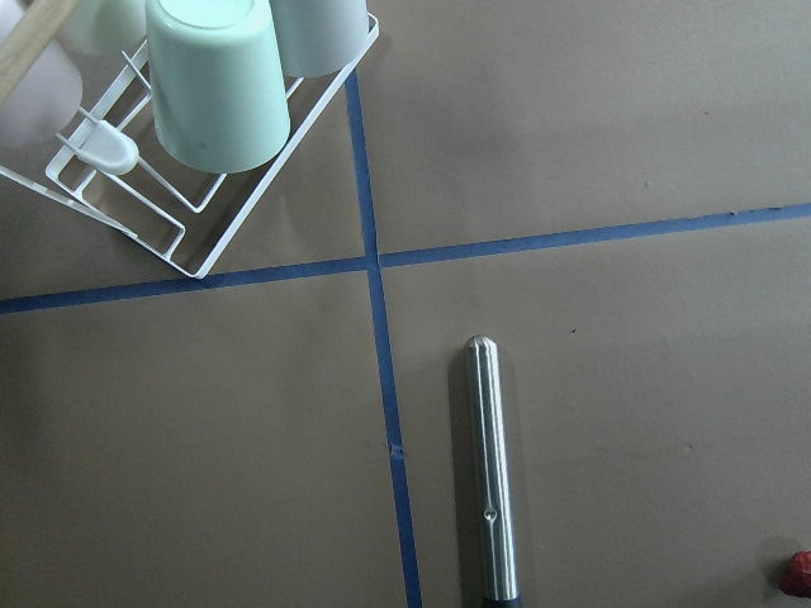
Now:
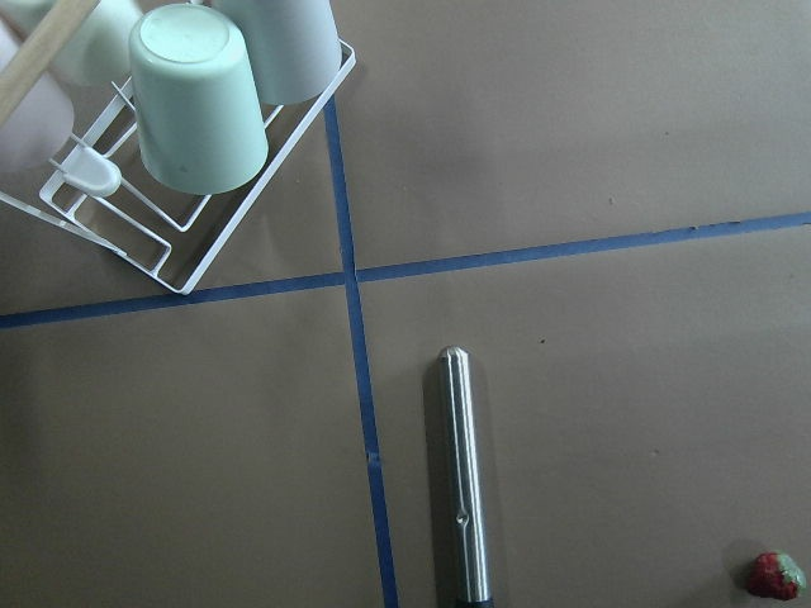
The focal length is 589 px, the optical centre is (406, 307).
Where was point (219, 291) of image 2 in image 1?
[236, 276]
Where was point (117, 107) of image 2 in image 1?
[126, 78]
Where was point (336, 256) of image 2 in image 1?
[358, 240]
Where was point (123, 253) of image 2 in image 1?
[134, 235]
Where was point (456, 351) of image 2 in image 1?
[484, 341]
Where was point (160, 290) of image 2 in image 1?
[173, 274]
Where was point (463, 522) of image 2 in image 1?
[490, 518]
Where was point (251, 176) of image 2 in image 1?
[272, 154]
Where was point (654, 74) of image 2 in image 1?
[694, 50]
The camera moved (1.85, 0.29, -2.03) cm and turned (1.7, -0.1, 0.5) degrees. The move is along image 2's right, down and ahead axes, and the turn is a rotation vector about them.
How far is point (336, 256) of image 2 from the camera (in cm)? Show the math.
Same point in image 1: (358, 240)
Lens distortion: small
Corrected for the turn = (358, 240) rotated by (-1.7, 0.1, -0.5) degrees = (359, 258)
Parallax in x = 359 - 336 = 23 px
Pixels from centre = 359 - 406 = -47 px
Depth = (focal length · move right - pixels from centre · move ahead) / parallax = (589 · 1.85 - (-47) · (-2.03)) / 23 = (1089.65 - 95.41) / 23 = 994.24 / 23 = 43.2 cm
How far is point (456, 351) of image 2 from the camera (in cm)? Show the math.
Same point in image 1: (484, 341)
Lens distortion: small
Corrected for the turn = (484, 341) rotated by (-1.7, 0.1, -0.5) degrees = (486, 358)
Parallax in x = 486 - 456 = 30 px
Pixels from centre = 486 - 406 = 80 px
Depth = (focal length · move right - pixels from centre · move ahead) / parallax = (589 · 1.85 - 80 · (-2.03)) / 30 = (1089.65 - (-162.4)) / 30 = 1252.05 / 30 = 41.7 cm
